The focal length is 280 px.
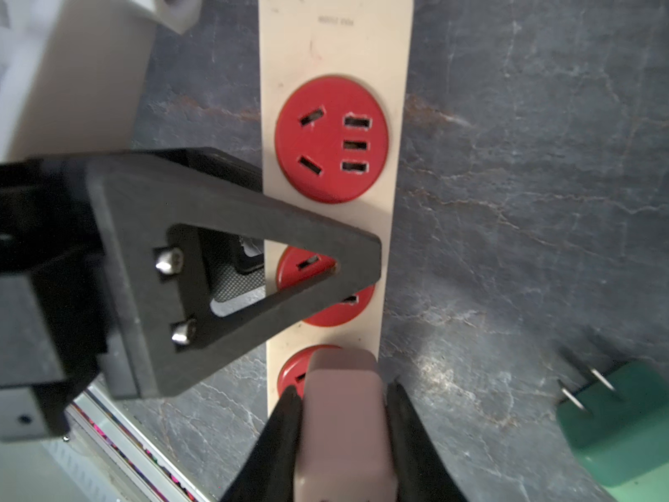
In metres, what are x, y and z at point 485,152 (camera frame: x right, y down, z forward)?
(0.066, -0.040, 0.121)

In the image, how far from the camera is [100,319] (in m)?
0.077

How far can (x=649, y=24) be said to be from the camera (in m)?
0.097

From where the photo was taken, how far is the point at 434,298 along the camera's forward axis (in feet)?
0.458

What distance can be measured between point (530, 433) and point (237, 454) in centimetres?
18.9

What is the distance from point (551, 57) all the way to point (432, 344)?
12.6cm

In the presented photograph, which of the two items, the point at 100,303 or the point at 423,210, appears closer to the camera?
the point at 100,303

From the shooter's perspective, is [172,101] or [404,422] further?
[172,101]

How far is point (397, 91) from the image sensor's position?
87mm

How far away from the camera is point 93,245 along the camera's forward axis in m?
0.073

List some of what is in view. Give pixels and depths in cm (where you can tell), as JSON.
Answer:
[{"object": "pink plug", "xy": [345, 429], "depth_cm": 7.3}, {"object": "green adapter", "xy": [639, 435], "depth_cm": 9.7}, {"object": "red socket", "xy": [290, 377]}, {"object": "dark stone tabletop", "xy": [544, 175], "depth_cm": 11.6}]

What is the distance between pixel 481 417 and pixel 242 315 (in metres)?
0.129

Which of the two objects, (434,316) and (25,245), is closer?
(25,245)

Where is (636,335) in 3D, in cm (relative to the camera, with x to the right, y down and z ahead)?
(12.5, 3.3, 11.5)

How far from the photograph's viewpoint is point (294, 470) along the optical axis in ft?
0.216

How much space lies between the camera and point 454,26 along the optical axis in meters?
0.117

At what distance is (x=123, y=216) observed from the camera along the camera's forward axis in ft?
0.221

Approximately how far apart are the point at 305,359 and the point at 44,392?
7.0 cm
